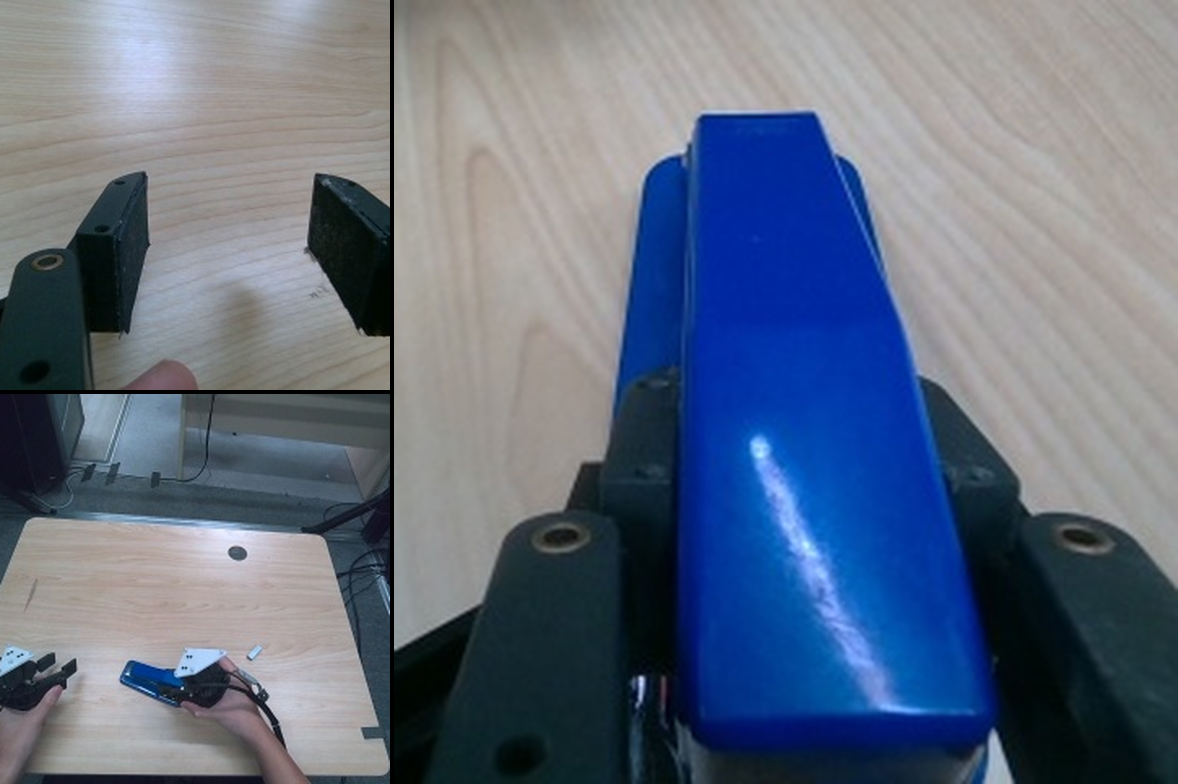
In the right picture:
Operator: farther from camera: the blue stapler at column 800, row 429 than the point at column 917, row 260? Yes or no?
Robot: no
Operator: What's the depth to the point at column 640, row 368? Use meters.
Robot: Roughly 0.130 meters from the viewpoint.
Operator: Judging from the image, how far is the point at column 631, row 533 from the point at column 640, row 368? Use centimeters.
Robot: I get 6.0 centimeters.
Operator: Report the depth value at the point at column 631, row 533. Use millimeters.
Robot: Roughly 75 millimeters.
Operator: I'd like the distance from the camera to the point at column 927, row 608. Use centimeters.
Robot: The camera is 6.6 centimeters from the point at column 927, row 608.
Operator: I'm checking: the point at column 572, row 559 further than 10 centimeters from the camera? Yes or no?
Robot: no
